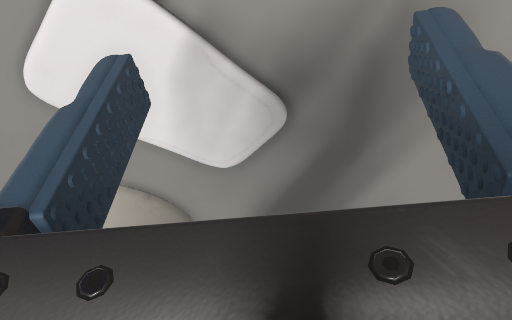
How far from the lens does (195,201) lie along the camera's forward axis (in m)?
0.29

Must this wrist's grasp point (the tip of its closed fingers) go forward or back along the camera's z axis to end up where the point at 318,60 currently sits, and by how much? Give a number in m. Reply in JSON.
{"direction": "forward", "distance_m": 0.083}

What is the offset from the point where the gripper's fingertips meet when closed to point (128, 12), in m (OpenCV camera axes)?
(-0.057, -0.033, 0.053)

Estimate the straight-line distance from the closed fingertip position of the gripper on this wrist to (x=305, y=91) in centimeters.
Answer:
10.0

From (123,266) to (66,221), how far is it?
0.113ft

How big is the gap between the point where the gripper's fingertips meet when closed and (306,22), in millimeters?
77

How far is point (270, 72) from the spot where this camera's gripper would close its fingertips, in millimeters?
88

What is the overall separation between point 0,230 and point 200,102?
0.15 meters

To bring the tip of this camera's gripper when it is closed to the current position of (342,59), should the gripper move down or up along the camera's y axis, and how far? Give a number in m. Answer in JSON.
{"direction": "up", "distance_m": 0.021}

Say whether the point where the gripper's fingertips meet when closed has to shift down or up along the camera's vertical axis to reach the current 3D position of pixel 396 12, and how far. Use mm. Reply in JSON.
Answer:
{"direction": "up", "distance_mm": 37}

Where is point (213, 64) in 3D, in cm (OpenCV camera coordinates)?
(-2.0, -4.4, 19.2)

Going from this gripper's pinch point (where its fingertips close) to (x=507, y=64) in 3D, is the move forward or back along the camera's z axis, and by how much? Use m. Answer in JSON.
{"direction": "back", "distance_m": 0.037}

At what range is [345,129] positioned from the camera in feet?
0.78

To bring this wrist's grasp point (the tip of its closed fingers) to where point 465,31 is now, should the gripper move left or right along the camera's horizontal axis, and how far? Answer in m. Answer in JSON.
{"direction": "right", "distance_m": 0.043}

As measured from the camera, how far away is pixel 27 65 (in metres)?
0.19

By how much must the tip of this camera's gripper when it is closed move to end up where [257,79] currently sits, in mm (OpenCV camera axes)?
(-3, -12, 90)

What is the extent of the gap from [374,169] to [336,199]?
0.125ft

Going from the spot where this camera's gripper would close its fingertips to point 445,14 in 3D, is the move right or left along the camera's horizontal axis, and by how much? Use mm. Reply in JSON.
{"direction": "right", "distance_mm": 42}

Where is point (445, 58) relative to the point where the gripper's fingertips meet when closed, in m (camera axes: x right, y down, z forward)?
(0.036, 0.007, -0.030)

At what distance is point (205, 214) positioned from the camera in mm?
299
